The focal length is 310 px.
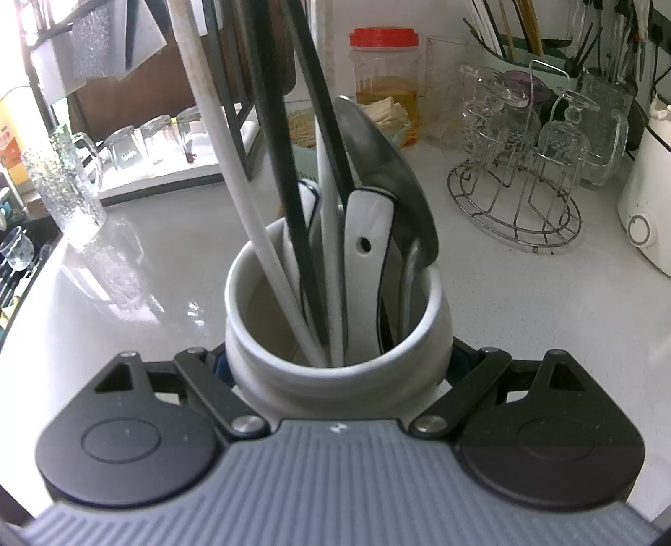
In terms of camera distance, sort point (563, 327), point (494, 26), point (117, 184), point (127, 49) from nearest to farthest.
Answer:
point (563, 327)
point (127, 49)
point (494, 26)
point (117, 184)

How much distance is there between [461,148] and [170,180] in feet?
1.336

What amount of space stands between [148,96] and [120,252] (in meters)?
0.242

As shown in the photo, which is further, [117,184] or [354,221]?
[117,184]

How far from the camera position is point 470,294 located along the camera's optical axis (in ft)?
0.779

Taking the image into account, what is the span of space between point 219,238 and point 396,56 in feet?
1.008

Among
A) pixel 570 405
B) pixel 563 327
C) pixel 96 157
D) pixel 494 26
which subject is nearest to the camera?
pixel 570 405

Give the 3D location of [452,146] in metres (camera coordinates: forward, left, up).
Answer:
(0.403, -0.160, 0.162)

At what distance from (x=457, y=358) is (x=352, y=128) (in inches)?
3.19

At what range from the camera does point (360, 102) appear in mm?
387

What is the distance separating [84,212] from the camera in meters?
0.313

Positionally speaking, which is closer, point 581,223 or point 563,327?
point 563,327

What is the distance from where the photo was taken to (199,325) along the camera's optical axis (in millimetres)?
233

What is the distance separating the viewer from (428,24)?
0.355 m

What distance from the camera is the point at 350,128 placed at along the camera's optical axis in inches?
3.62

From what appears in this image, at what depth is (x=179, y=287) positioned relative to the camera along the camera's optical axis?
26.1 centimetres

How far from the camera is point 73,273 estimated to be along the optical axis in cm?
28.5

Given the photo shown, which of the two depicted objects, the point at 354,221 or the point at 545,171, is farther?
the point at 545,171

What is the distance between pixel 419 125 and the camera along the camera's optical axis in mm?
414

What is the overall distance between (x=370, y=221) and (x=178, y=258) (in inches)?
10.39

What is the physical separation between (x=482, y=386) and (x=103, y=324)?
31.5 centimetres

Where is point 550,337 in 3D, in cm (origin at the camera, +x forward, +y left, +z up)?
(20.1, -16.8, -6.2)

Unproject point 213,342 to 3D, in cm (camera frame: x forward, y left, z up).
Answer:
(22.1, 9.8, -6.4)
